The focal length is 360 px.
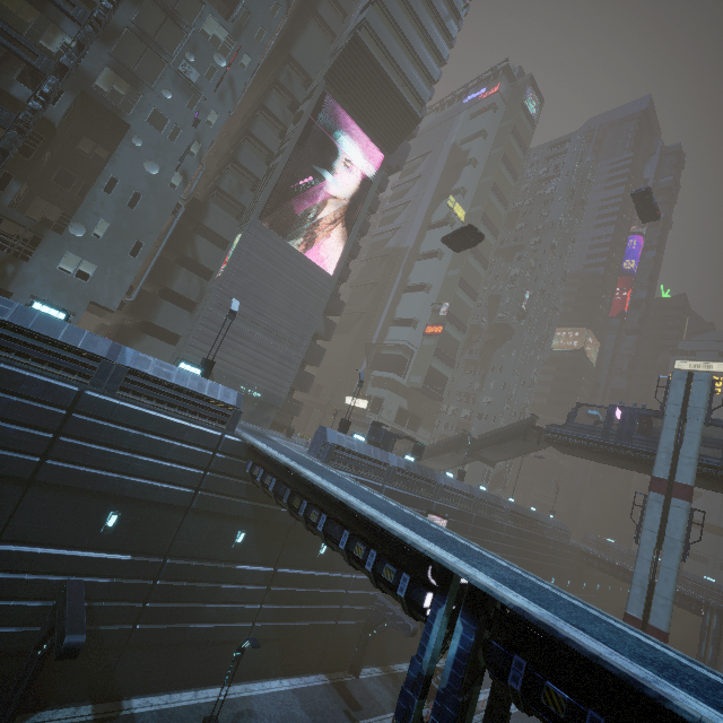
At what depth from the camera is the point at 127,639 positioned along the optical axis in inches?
619

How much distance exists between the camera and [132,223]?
2533 cm

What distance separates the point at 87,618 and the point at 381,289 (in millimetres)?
55326

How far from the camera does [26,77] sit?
853 inches

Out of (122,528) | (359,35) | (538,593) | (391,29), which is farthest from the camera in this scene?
(391,29)

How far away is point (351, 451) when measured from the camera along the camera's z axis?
77.2ft

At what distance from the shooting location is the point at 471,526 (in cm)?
3170

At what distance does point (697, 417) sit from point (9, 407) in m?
37.6

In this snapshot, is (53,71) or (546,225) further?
(546,225)

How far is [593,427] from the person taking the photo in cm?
3016

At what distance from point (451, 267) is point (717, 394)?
2626 inches

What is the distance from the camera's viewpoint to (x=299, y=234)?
52656 millimetres

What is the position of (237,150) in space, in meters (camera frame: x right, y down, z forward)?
(-10.57, -18.00, 30.89)

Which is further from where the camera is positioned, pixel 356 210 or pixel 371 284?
pixel 371 284

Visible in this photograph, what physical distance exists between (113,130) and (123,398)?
2272 cm

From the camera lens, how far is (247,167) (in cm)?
3150

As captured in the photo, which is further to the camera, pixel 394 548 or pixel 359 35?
pixel 359 35

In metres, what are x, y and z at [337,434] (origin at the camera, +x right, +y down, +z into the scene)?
(-1.55, 4.66, 23.12)

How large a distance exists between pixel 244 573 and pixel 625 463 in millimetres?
29586

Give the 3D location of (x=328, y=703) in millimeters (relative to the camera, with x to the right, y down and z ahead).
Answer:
(-1875, 19231, 20344)

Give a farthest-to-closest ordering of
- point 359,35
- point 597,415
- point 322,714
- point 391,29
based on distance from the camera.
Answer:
point 597,415
point 391,29
point 359,35
point 322,714

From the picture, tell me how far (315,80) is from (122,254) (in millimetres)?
24114

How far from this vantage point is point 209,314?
27.5 m
